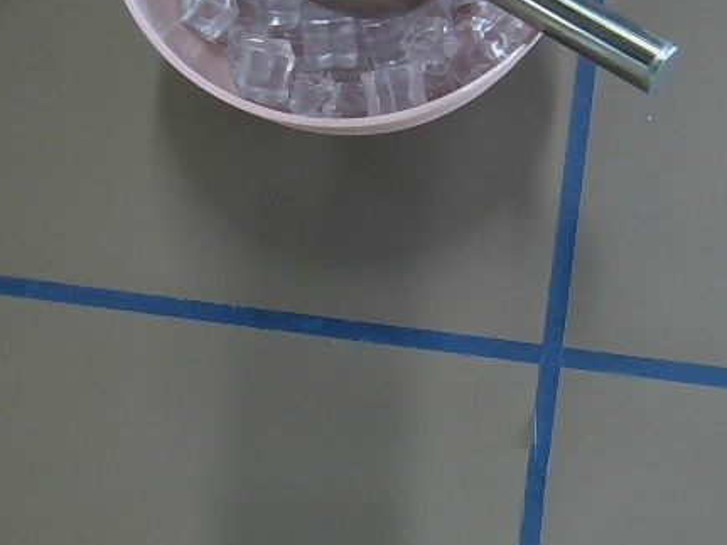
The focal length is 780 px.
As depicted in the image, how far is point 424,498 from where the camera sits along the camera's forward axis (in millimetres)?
383

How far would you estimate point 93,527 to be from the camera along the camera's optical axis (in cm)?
40.1

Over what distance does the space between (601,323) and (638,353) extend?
0.02 meters

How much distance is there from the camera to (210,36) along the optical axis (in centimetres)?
36.5

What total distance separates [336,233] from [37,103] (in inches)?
6.88

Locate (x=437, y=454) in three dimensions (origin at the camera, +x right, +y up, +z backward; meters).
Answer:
(0.037, -0.091, -0.385)

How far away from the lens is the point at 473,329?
389mm

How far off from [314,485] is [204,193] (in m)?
0.16

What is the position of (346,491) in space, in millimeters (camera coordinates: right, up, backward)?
(-8, -109, -388)

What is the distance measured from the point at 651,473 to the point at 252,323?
213 mm

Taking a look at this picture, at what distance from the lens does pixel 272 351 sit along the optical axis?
400 mm

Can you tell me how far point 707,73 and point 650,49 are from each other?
143 millimetres

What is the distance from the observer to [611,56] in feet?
0.91

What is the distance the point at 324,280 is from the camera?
40.0 cm

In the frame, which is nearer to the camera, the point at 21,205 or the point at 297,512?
the point at 297,512

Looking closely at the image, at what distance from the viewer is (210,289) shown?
40.7cm

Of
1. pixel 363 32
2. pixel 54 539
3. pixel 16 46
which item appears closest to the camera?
pixel 363 32

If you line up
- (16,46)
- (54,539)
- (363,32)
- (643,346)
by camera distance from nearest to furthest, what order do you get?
(363,32) < (643,346) < (54,539) < (16,46)

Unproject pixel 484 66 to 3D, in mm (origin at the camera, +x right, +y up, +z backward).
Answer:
(54, 92, -346)

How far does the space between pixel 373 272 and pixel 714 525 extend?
0.21m

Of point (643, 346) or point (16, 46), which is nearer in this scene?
point (643, 346)

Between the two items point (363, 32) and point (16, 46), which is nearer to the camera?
point (363, 32)

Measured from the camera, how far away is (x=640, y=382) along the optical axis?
37.6cm
